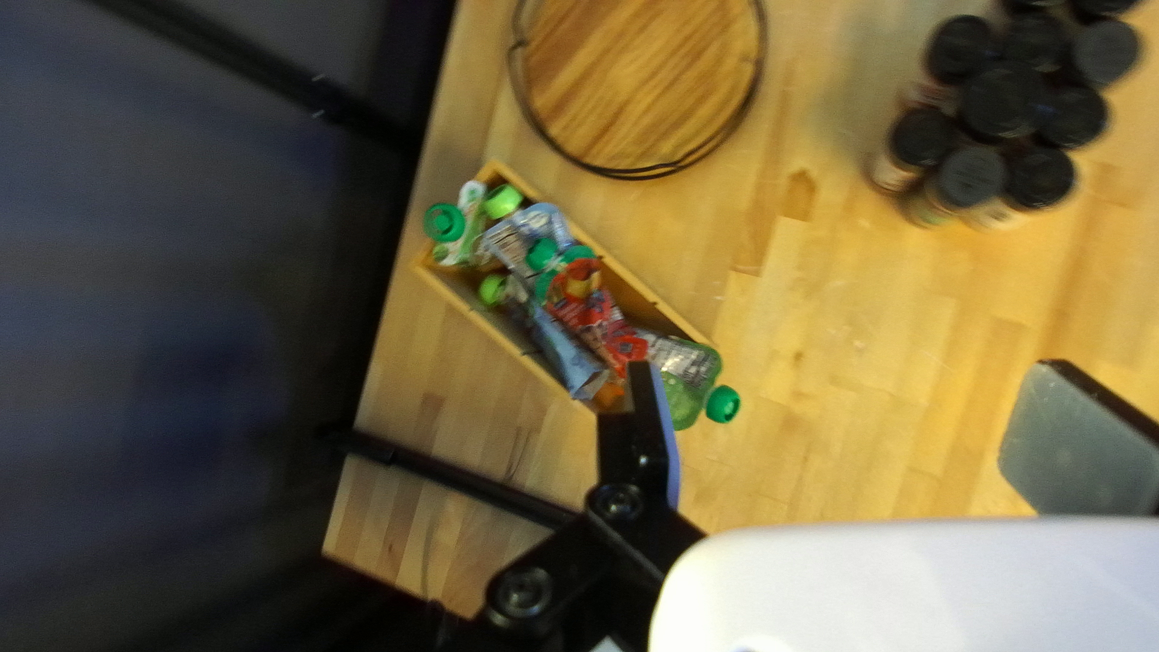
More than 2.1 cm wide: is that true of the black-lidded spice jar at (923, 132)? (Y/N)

Y

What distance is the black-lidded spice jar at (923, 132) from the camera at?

18.9 in

